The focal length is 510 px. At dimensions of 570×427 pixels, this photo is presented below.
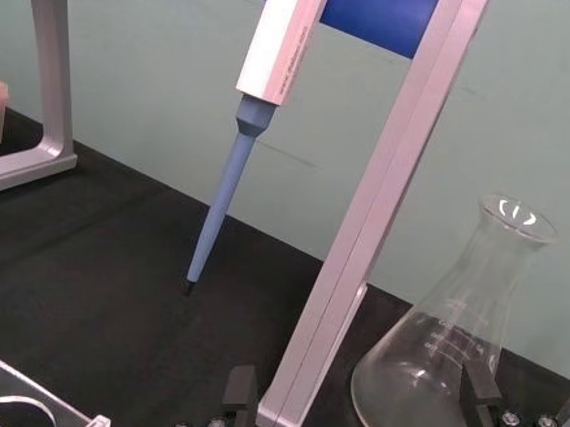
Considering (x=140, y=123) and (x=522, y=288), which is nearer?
(x=522, y=288)

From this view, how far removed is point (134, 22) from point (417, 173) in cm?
46.8

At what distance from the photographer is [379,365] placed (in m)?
0.30

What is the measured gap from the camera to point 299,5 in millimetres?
224

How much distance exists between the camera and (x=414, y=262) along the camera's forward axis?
69.1cm

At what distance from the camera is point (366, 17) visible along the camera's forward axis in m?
0.25

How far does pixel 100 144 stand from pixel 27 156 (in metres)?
0.45

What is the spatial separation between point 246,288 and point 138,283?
77 mm

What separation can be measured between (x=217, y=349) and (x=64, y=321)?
0.09 metres

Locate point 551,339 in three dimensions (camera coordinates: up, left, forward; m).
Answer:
(-0.167, -0.351, 0.648)

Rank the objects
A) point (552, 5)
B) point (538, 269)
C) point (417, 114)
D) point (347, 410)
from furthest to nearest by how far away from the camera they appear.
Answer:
point (538, 269)
point (552, 5)
point (347, 410)
point (417, 114)

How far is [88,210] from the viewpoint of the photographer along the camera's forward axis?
16.52 inches

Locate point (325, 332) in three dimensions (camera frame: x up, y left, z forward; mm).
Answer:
(-61, -21, 264)

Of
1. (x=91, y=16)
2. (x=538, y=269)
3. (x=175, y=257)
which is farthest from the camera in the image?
(x=91, y=16)

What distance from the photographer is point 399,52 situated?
24.7 centimetres

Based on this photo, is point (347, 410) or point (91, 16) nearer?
point (347, 410)

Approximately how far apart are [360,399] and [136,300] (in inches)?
6.21

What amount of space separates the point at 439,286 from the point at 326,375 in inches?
3.98

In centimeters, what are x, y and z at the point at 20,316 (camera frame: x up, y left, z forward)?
(-5.9, 15.2, 30.9)

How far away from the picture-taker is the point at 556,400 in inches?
14.60

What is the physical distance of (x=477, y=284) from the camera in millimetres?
260

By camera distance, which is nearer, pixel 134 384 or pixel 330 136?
pixel 134 384

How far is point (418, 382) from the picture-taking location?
10.68 inches
